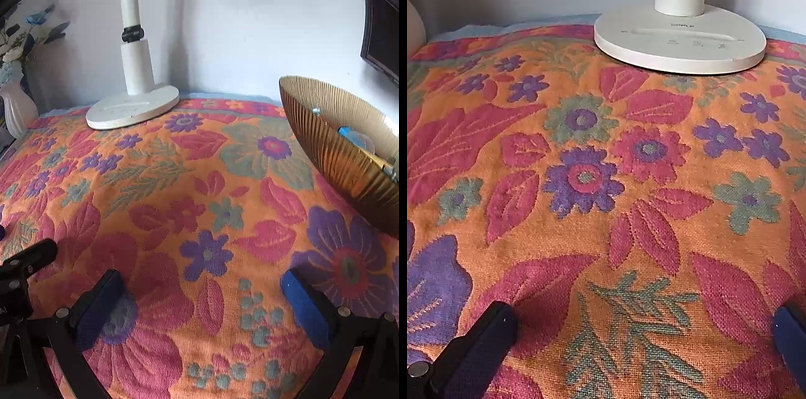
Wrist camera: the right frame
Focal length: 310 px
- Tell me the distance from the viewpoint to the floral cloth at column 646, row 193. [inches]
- around 5.5 in
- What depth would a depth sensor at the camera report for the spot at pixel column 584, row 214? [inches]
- around 5.4 in
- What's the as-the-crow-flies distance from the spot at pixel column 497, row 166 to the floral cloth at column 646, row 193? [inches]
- around 3.3 in
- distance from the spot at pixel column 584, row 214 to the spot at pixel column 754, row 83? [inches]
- around 6.4 in
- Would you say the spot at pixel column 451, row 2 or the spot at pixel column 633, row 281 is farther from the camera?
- the spot at pixel column 451, row 2
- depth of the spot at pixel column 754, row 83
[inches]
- around 7.8 in
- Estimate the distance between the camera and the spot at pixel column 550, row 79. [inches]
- around 8.2 in
